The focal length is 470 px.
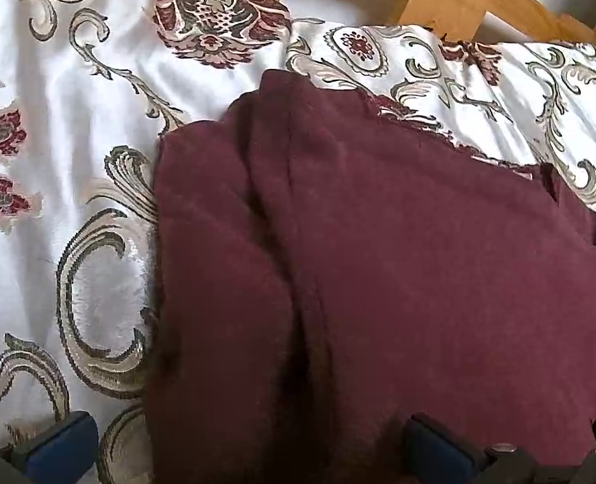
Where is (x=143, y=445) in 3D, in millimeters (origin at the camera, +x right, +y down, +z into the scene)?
(-49, 64, 136)

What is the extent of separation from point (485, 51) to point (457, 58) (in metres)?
0.04

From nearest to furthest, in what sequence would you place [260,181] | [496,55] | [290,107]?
[260,181], [290,107], [496,55]

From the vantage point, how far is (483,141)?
0.36m

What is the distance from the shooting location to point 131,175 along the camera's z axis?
0.20 meters

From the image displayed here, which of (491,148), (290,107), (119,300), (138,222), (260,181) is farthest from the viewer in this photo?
(491,148)

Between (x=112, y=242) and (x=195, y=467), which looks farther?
(x=112, y=242)

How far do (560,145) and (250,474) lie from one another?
439 mm

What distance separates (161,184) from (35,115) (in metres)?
0.07

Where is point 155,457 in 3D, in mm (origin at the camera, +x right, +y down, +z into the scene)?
(-44, 67, 134)

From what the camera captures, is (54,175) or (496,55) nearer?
(54,175)

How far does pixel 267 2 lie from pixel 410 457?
1.209 ft

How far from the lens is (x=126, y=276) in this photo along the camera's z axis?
0.17 meters

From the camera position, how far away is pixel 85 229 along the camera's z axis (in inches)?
6.80

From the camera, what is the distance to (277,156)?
23.3 centimetres

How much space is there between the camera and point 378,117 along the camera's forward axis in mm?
307

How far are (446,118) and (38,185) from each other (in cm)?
31.0

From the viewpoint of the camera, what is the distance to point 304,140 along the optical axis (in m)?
0.24

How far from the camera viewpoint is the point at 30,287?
14.7 cm

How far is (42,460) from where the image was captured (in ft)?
0.30

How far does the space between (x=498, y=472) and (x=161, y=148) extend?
0.20 m

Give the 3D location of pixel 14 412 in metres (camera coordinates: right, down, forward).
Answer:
(-0.086, 0.050, 0.119)

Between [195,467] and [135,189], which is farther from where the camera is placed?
[135,189]
